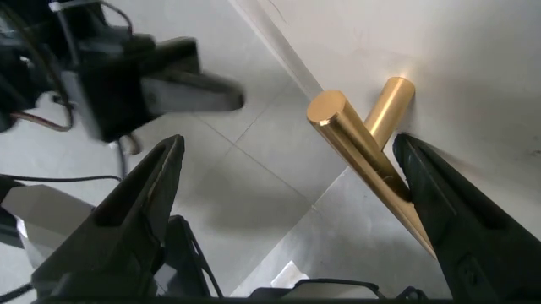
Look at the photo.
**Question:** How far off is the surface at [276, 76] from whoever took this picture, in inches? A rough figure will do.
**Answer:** 23 inches or so.

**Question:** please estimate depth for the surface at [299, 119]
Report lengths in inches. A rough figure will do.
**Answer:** It's roughly 27 inches from the lens.

